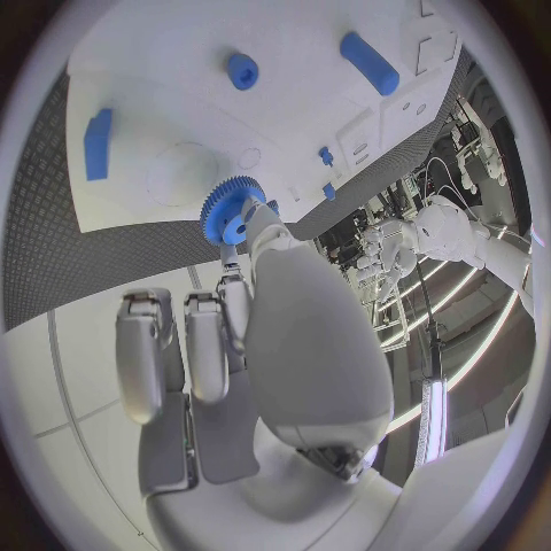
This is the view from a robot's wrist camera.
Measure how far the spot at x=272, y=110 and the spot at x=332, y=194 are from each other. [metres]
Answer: 0.207
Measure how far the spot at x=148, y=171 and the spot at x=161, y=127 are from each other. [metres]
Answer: 0.032
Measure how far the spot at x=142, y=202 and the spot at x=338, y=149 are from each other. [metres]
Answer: 0.235
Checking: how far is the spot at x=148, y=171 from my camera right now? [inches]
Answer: 3.4
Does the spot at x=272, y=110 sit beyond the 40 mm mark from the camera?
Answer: yep
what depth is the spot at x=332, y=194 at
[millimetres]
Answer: 265
